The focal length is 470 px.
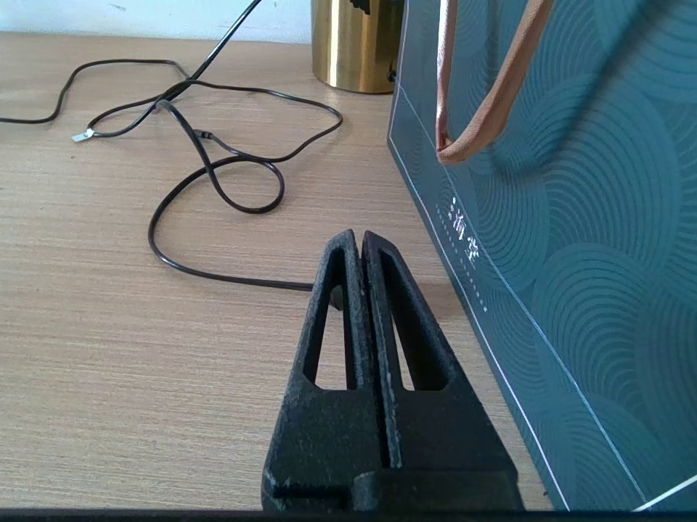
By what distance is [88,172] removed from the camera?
13.74 inches

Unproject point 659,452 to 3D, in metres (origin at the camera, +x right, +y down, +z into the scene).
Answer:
(0.091, 0.056, 0.141)

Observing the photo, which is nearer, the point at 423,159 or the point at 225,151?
the point at 423,159

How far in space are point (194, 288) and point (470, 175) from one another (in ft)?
0.540

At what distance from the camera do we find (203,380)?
22.8 cm

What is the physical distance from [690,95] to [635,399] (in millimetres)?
88

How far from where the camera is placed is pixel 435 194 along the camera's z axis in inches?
10.84

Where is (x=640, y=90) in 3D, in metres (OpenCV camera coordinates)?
(0.078, -0.046, 0.128)

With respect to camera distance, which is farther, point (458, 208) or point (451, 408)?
point (458, 208)

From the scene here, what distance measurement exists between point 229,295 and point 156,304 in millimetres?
42

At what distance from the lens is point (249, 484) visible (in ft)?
0.642

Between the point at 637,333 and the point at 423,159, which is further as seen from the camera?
the point at 423,159

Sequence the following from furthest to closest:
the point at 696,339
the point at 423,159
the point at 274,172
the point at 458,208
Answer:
1. the point at 274,172
2. the point at 423,159
3. the point at 458,208
4. the point at 696,339

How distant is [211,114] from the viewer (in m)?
0.410

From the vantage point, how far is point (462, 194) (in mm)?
238

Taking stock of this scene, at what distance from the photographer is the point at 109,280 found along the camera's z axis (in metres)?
0.272

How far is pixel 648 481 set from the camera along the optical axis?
147 millimetres

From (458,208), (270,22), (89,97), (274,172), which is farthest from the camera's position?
(270,22)

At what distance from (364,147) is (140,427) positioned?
261 millimetres

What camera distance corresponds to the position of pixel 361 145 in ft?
1.243

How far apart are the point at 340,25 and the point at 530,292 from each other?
0.323 metres

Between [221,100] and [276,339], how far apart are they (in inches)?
10.74

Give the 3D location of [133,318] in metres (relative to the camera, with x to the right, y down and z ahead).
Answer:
(-0.120, 0.032, 0.253)
